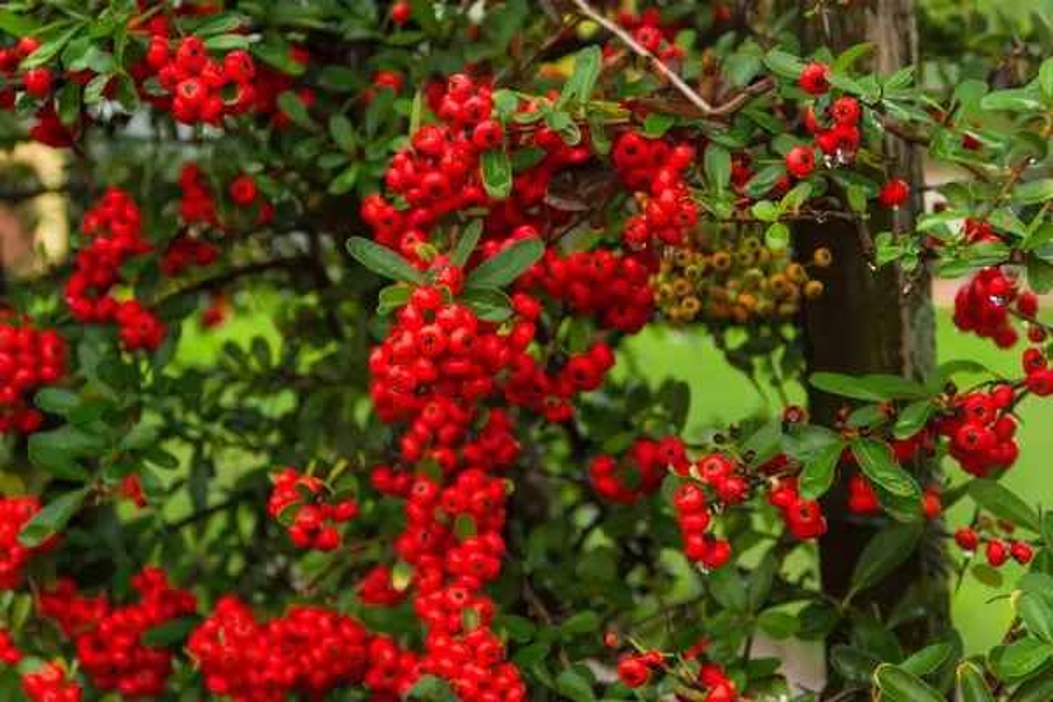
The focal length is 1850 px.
[INFO] the cluster of red berries near (106, 272) width estimate: 2.4 centimetres
[INFO] the twig near (234, 276) aperture needed: 0.4 centimetres
[INFO] depth of the green leaf near (506, 264): 43.0 centimetres
[INFO] length estimate for the bunch of yellow berries near (732, 278): 4.9 centimetres
[INFO] farthest of the bunch of yellow berries near (732, 278) and the twig near (234, 276): The twig
